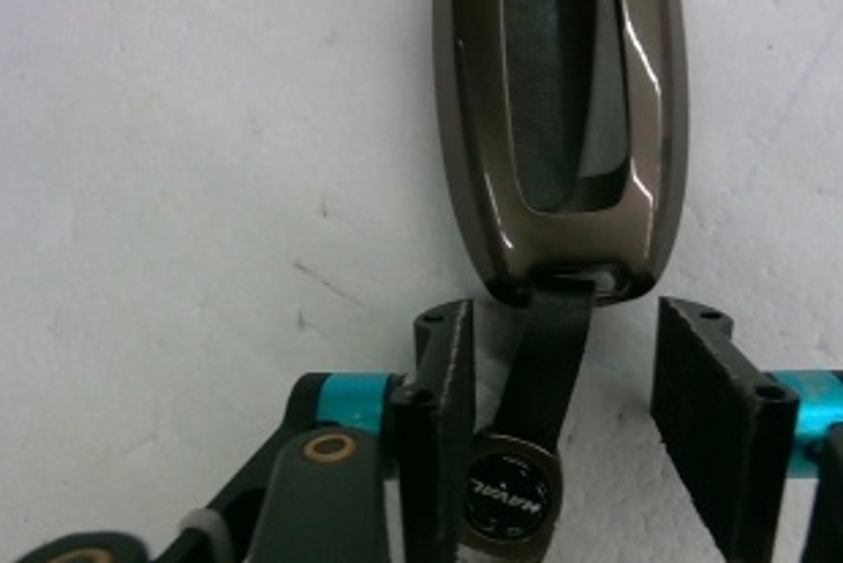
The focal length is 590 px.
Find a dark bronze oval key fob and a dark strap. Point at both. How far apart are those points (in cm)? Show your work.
Dark bronze oval key fob: at (558, 72), depth ~ 9.6 cm
Dark strap: at (547, 360), depth ~ 9.9 cm
Offset across the image ~ 4.7 cm
Depth offset = 9.9 - 9.6 = 0.3 cm
Distance = sqrt(offset across the image**2 + depth offset**2) = sqrt(4.7**2 + 0.3**2) = 4.7 cm
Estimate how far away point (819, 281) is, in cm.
11.2
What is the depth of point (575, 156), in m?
0.097
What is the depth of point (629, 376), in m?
0.113
